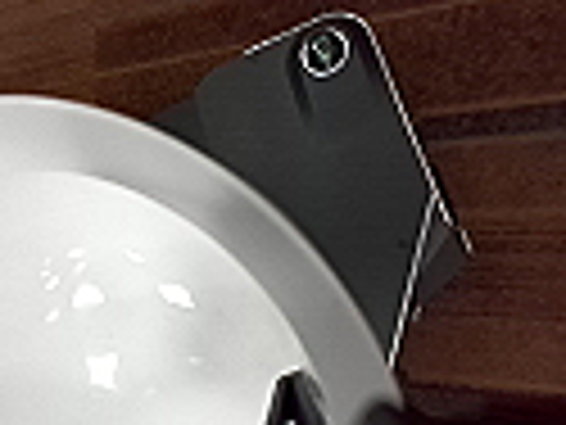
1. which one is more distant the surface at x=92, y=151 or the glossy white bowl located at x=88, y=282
The glossy white bowl located at x=88, y=282, by depth.
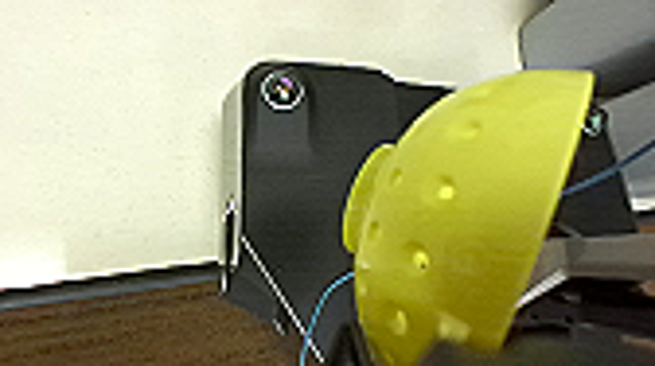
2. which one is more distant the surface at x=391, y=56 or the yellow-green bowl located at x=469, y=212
The surface at x=391, y=56, by depth.
